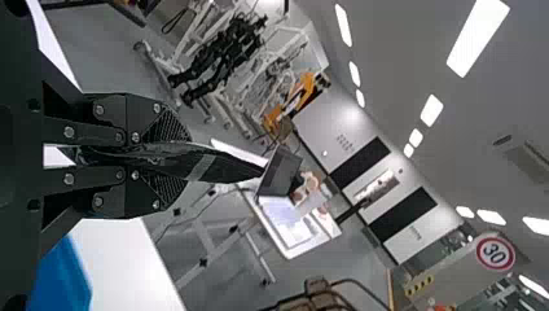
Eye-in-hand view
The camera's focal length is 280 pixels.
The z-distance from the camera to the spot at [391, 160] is 9002 millimetres.
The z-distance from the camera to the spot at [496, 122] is 3461 millimetres.
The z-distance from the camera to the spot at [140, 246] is 440 millimetres.
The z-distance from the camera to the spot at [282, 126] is 4759 millimetres.
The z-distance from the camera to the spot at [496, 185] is 4834 millimetres.
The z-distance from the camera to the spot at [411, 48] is 4026 millimetres.
